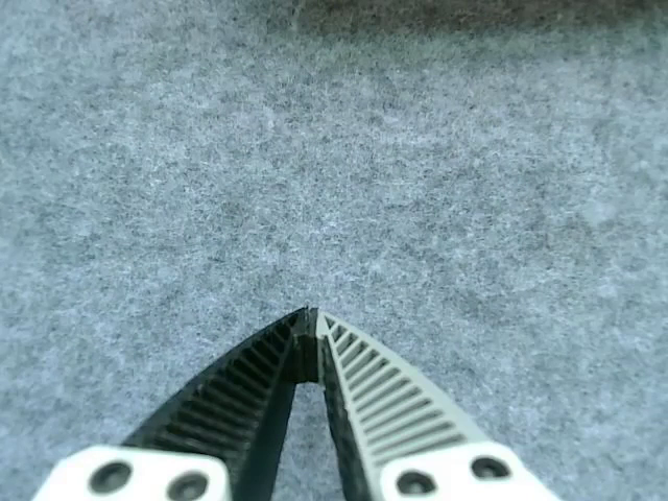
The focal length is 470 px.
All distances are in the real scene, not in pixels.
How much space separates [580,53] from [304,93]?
0.080 meters

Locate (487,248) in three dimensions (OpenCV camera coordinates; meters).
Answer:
(0.044, 0.001, 0.130)

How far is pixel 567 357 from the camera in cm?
12.9

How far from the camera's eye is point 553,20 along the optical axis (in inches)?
5.38

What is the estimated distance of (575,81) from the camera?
135 mm

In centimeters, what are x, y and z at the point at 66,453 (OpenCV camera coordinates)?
(-6.5, 5.2, 11.8)

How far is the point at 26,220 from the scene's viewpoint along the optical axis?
0.410 ft

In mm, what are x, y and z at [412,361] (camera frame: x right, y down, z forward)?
(23, 31, 127)

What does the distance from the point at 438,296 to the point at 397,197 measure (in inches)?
1.16

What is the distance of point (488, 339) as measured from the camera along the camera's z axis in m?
0.128

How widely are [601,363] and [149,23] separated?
155 mm

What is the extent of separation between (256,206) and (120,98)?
47 mm

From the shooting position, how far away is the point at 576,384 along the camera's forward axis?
5.04 inches

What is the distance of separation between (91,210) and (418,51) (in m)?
0.100

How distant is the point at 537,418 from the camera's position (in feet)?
0.415

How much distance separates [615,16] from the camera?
137 millimetres

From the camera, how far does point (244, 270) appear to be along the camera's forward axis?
12.7 cm

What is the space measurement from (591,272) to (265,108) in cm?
10.1
